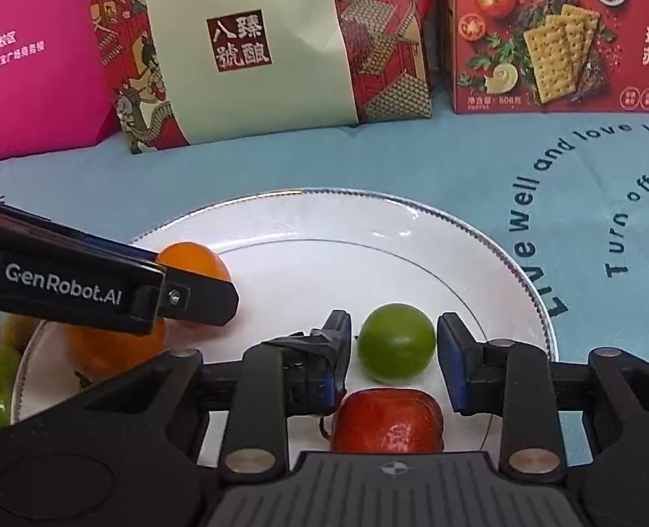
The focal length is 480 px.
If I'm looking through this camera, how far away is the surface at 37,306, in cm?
9.8 centimetres

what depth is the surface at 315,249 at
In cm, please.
23.2 centimetres

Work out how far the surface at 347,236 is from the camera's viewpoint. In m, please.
0.230 metres

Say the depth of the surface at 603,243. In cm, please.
21.5 centimetres

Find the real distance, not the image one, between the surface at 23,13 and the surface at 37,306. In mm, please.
390 millimetres

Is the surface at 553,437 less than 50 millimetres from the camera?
no

